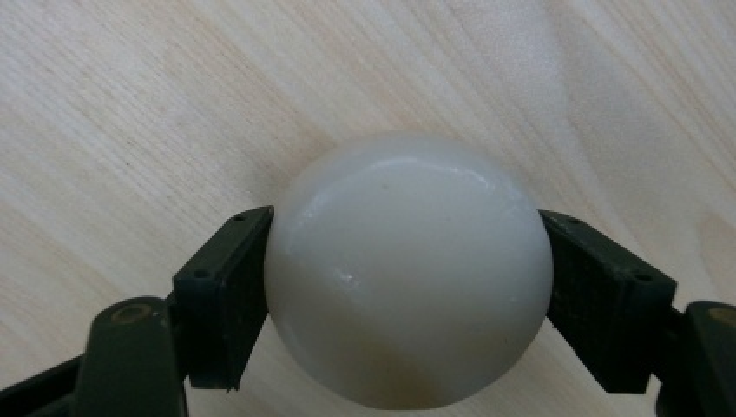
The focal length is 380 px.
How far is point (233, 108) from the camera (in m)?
0.108
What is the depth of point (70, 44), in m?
0.103
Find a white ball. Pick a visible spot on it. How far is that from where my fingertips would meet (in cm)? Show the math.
Where the fingertips would meet: pixel (396, 237), depth: about 11.2 cm
White ball: pixel (410, 254), depth: about 7.7 cm
Forward = object depth - fingertip depth = 7.7 - 11.2 = -3.5 cm
Right of the fingertips: about 0.0 cm
Down from the fingertips: about 0.1 cm
Total distance = sqrt(forward^2 + right^2 + down^2) = sqrt((-3.5)^2 + 0.0^2 + 0.1^2) = 3.5 cm
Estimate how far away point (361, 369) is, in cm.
8.4
